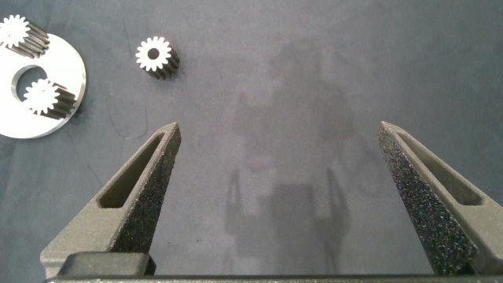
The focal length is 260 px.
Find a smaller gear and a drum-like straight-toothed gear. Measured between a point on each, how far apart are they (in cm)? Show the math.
Smaller gear: at (158, 60), depth ~ 28.9 cm
Drum-like straight-toothed gear: at (23, 38), depth ~ 29.6 cm
Offset in the image plane ~ 16.2 cm
Depth offset = 29.6 - 28.9 = 0.7 cm
Total distance = sqrt(offset in the image plane**2 + depth offset**2) = sqrt(16.2**2 + 0.7**2) = 16.2 cm
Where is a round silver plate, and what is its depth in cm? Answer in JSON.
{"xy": [23, 125], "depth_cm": 30.9}
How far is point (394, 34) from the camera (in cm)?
29.6
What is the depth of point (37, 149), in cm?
31.4
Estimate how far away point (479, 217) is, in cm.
7.1
